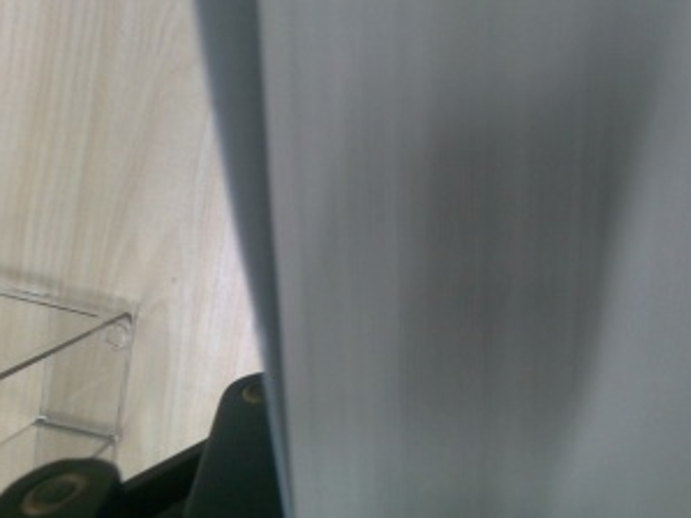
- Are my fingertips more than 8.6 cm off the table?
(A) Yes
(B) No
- A
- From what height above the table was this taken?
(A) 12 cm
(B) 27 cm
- B
